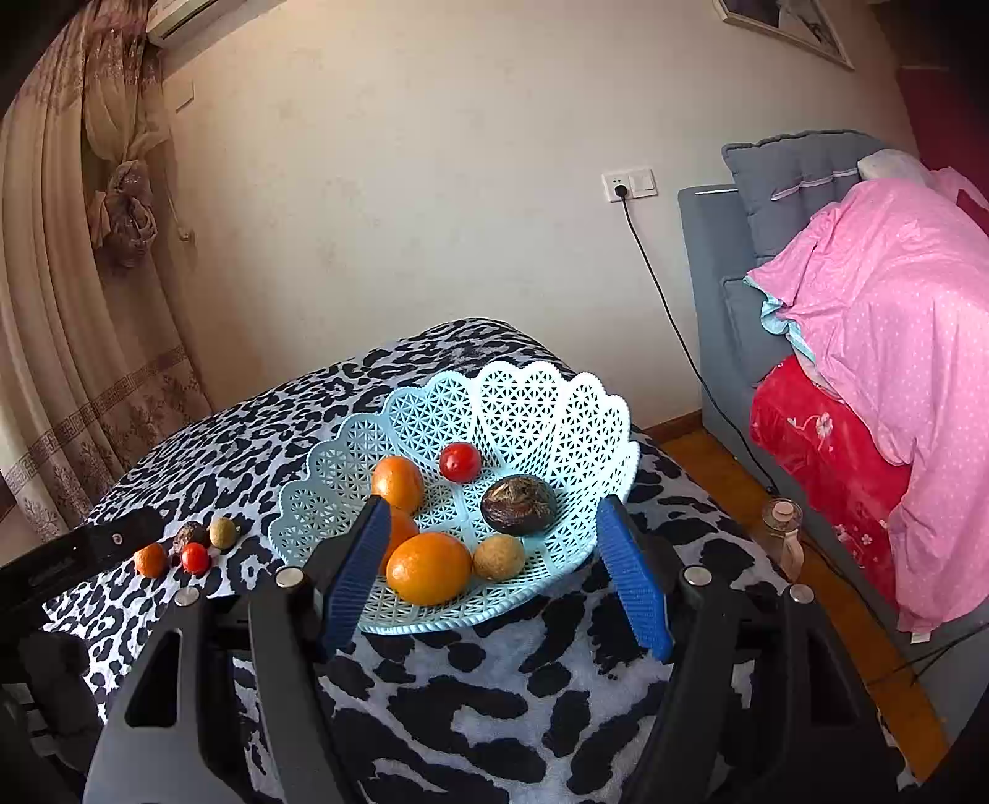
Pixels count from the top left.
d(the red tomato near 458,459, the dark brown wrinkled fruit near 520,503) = 6.8 cm
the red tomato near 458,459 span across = 2.9 cm
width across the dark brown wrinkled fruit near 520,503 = 4.2 cm
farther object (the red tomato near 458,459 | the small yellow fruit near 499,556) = The red tomato
